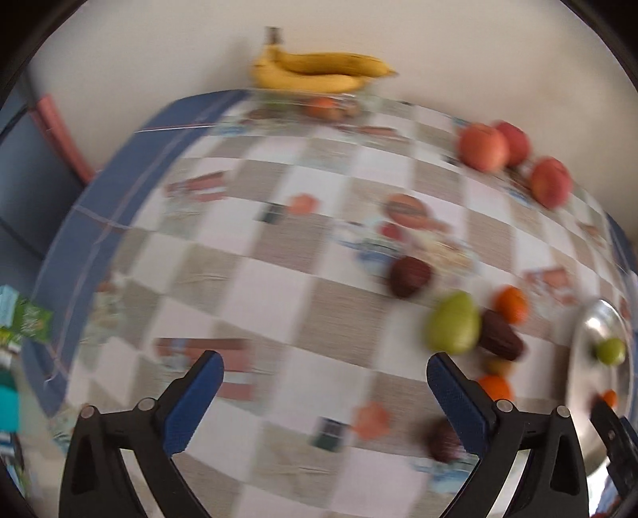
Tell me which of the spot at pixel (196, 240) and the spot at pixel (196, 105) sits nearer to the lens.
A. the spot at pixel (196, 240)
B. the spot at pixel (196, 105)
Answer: A.
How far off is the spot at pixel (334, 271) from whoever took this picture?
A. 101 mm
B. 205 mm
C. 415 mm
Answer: B.
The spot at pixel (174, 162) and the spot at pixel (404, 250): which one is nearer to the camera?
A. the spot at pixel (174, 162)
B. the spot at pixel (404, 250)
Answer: B.
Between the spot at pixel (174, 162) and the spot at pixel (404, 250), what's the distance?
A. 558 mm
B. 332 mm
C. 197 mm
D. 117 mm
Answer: B.
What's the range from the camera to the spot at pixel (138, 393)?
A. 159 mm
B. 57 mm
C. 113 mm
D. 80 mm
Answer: A.
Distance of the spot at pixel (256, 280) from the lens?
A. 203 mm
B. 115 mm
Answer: A.
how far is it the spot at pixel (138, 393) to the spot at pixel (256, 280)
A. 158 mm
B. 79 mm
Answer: A.
